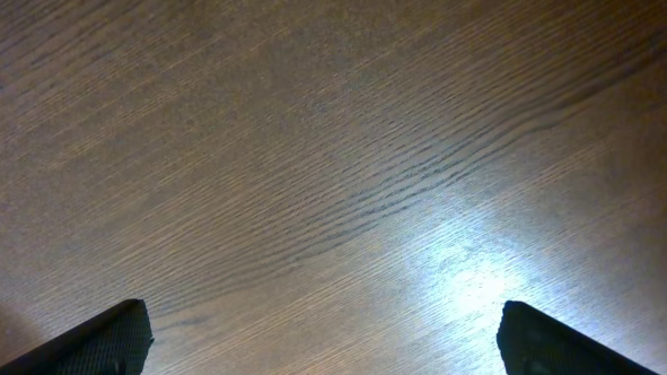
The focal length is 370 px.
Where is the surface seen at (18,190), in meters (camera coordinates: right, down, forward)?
(-0.188, 0.002, 0.210)

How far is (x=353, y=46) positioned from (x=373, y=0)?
27 millimetres

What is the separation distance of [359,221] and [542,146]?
13.0 centimetres

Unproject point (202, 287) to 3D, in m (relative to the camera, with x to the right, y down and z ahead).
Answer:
(-0.089, 0.068, 0.245)

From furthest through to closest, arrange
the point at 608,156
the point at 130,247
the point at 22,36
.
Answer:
the point at 608,156, the point at 130,247, the point at 22,36

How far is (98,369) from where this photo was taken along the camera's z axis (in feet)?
0.24

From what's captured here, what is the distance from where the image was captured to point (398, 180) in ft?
0.78

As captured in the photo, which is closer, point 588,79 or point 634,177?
point 588,79

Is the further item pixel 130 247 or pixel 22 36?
pixel 130 247

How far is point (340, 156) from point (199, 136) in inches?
3.38

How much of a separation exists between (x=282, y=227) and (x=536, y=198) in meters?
0.17

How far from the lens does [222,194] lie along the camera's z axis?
0.745ft

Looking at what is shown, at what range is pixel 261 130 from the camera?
218mm

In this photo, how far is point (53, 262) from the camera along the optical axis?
0.23 metres

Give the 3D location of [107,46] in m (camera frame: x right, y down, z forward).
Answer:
(-0.123, -0.077, 0.193)

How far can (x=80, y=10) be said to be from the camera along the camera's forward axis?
7.34 inches

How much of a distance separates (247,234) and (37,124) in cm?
13.6

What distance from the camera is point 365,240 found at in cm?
24.9

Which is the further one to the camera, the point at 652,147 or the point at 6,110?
the point at 652,147

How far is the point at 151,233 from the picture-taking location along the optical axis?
22.9cm

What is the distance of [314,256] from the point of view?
0.814 feet

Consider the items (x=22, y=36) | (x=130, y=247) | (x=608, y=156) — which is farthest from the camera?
(x=608, y=156)

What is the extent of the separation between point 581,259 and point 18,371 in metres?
0.32
